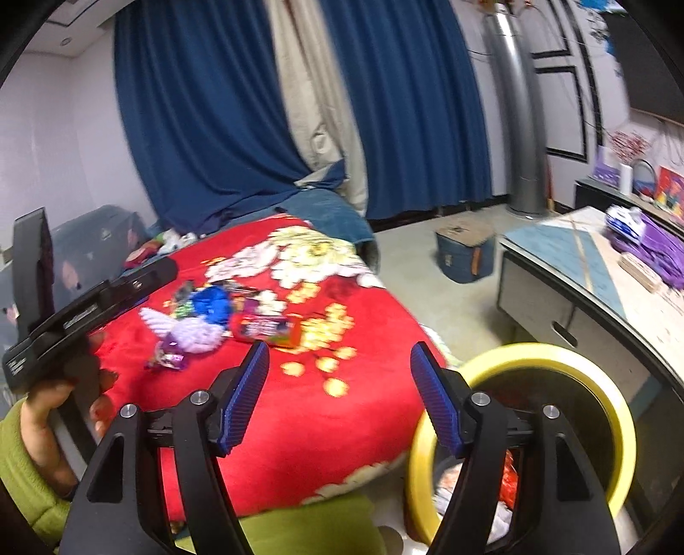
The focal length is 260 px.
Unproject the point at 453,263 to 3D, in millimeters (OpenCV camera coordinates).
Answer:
(564, -86, 1227)

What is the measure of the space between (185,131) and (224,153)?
0.337 m

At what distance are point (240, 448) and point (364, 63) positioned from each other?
6.609 ft

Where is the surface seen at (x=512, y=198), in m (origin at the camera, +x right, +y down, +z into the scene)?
(1.496, -0.712, 1.849)

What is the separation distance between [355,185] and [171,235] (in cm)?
129.4

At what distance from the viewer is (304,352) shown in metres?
0.257

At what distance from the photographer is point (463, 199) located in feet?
6.425

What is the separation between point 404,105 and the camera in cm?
153.2

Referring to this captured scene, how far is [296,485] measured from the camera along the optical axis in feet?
0.545

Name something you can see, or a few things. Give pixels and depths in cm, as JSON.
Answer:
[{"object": "low tiled table", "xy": [556, 243], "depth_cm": 57.9}, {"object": "blue box", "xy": [464, 252], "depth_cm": 114.0}, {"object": "yellow-rimmed trash bin", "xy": [556, 354], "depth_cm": 22.6}]

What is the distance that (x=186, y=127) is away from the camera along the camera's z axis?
1.300 meters

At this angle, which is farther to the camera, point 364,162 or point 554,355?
point 364,162

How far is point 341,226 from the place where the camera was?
101.6cm

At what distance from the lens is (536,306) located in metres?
0.601

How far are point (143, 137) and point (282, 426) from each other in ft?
6.436

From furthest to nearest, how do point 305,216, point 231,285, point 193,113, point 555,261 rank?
point 193,113 > point 305,216 > point 555,261 > point 231,285

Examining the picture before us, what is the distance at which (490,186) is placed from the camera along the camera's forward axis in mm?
1879

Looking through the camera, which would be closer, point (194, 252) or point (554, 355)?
point (554, 355)
